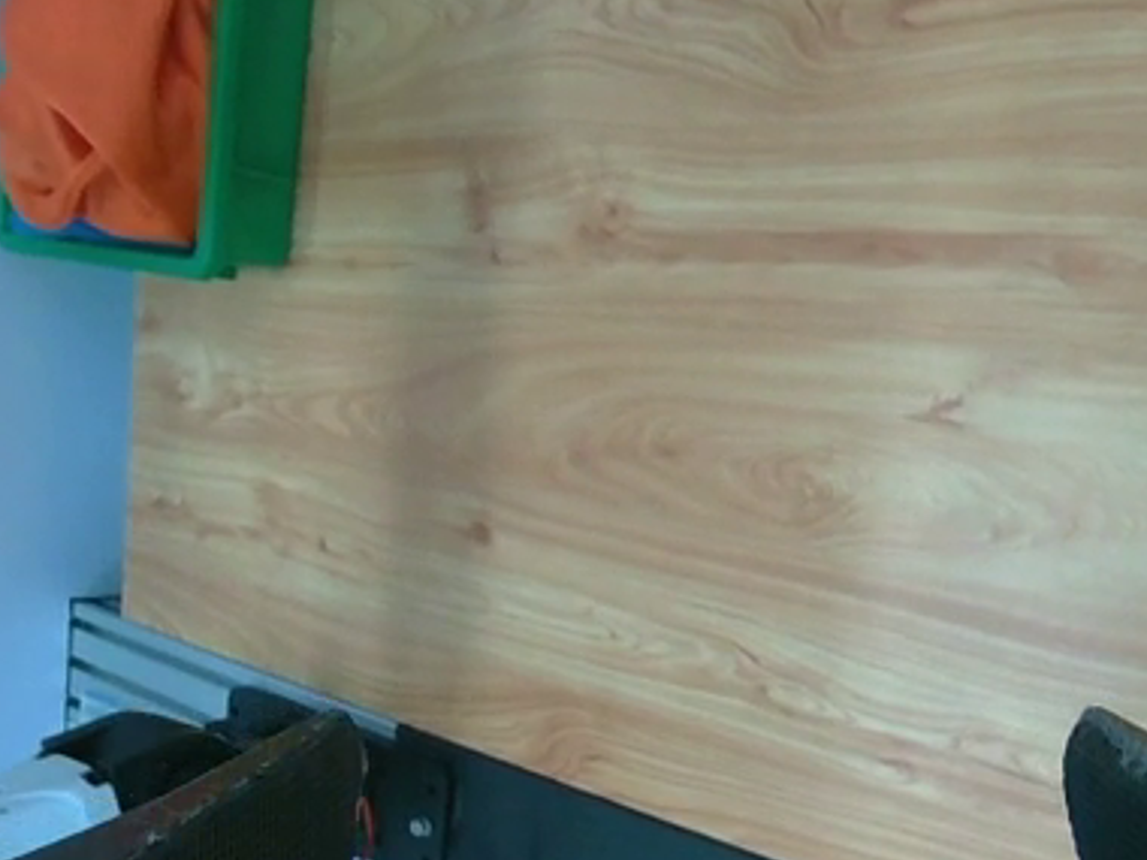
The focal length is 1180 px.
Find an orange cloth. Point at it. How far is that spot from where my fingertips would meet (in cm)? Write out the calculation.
Where the fingertips would meet: at (714, 734), depth ≈ 14.9 cm
Orange cloth: at (95, 110), depth ≈ 61.8 cm
Forward = object depth - fingertip depth = 61.8 - 14.9 = 46.9 cm
Right of the fingertips ≈ -33.5 cm
Down from the fingertips ≈ -26.8 cm
Total distance = √(forward² + right² + down²) = √(46.9² + (-33.5)² + (-26.8)²) = 63.6 cm
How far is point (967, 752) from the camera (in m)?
0.466
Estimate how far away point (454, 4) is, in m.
0.602
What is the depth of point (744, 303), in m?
0.513
